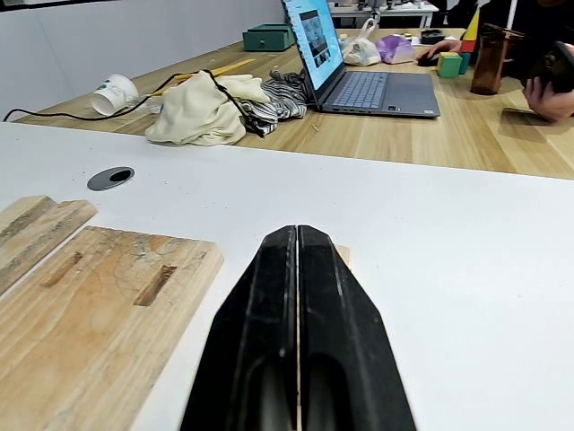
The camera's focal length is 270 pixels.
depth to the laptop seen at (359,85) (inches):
26.9
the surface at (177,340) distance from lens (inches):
7.9
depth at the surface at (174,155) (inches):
17.5
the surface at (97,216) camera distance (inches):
13.0
